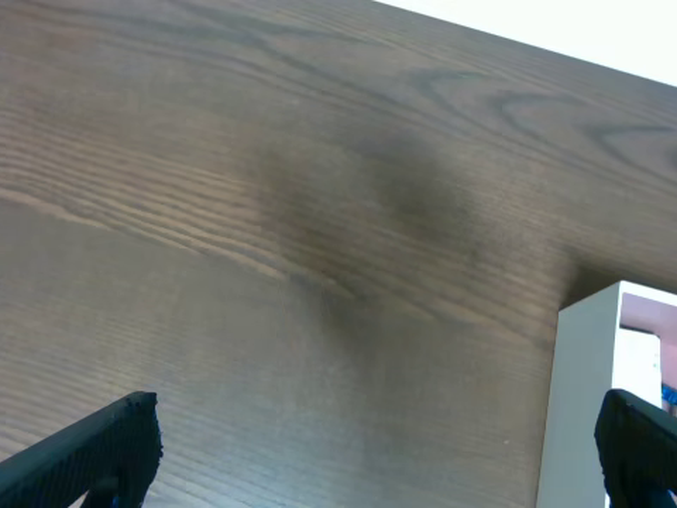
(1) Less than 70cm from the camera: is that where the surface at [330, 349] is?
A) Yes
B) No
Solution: A
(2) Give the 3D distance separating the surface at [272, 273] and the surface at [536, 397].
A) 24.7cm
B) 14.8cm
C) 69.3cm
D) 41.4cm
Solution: A
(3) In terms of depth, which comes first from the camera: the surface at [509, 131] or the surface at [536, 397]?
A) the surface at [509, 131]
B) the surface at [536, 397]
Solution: B
